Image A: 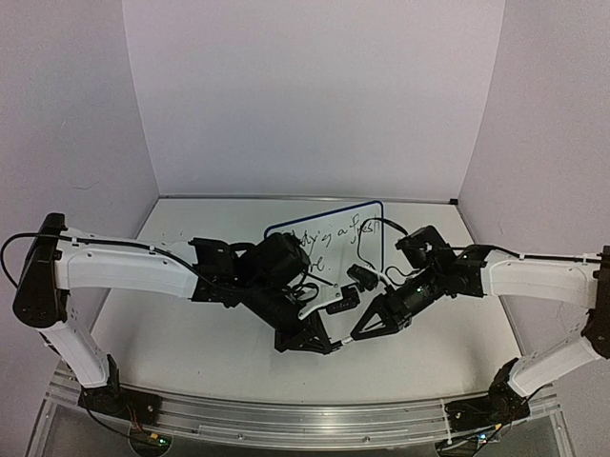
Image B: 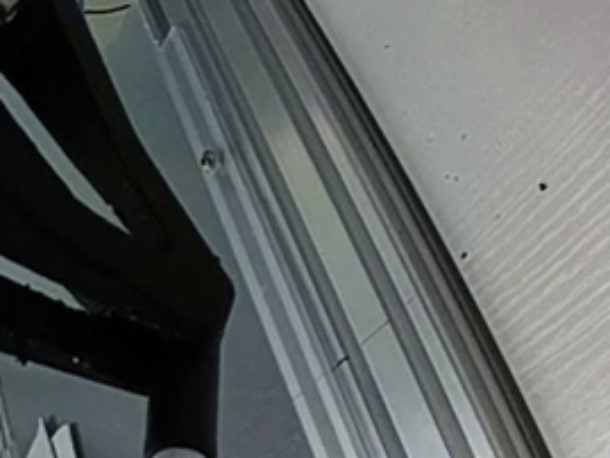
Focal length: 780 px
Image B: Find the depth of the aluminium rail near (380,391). 29.4 centimeters.
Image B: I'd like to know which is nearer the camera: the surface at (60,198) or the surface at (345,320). I'd say the surface at (60,198).
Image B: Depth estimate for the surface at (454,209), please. The camera is 27.9 centimeters from the surface at (454,209).
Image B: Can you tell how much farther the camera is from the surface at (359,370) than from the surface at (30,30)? That's about 17.8 centimeters.
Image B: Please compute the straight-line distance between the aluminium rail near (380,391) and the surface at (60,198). Somewhere around 20.9 centimeters.
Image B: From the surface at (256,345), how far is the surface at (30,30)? It comes to 25.0 centimeters.
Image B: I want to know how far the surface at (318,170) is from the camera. It's 32.2 centimeters away.
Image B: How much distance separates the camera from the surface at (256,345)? Somewhere near 35.8 centimeters.
